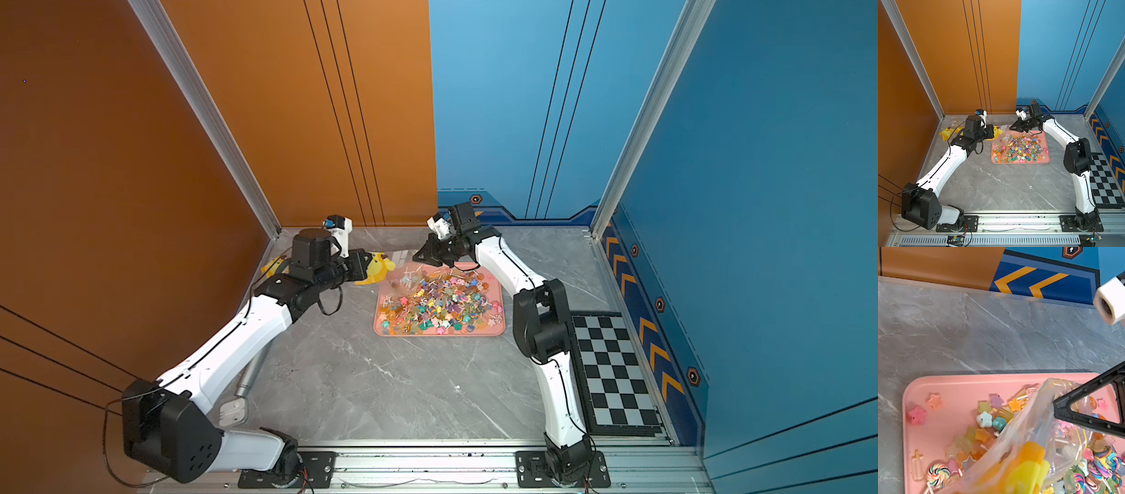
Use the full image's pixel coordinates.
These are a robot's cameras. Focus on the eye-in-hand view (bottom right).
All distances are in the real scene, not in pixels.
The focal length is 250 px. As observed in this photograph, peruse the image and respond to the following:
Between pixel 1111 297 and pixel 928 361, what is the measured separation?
0.273 metres

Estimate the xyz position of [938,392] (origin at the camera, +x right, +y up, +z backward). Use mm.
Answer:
(-89, -30, -368)

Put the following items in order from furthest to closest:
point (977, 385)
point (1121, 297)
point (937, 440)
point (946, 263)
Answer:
1. point (946, 263)
2. point (977, 385)
3. point (937, 440)
4. point (1121, 297)

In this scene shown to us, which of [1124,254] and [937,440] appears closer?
[937,440]

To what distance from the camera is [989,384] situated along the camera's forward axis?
403 mm

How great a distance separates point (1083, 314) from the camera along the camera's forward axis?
1.914ft

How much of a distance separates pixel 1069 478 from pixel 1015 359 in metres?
0.204

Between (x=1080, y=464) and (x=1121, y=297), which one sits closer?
(x=1121, y=297)

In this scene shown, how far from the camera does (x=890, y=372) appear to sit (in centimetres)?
36.3

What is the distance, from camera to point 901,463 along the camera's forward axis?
1.031ft

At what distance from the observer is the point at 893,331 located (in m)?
0.393

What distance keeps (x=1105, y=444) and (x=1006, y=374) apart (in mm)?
190

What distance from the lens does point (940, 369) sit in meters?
0.391

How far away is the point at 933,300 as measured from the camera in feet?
1.468

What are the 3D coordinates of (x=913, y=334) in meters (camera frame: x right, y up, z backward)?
(-0.136, 0.052, -0.402)

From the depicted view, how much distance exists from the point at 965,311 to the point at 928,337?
88 mm

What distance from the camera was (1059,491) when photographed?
323mm

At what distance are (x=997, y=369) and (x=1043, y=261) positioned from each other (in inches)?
9.29

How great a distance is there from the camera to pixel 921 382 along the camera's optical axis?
361mm

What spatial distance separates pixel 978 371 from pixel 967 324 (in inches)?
3.47

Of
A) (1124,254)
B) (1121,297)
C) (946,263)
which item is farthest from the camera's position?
(1124,254)

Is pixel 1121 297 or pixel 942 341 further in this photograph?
pixel 942 341

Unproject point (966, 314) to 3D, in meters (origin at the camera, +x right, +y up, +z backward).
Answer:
(-0.062, 0.095, -0.459)
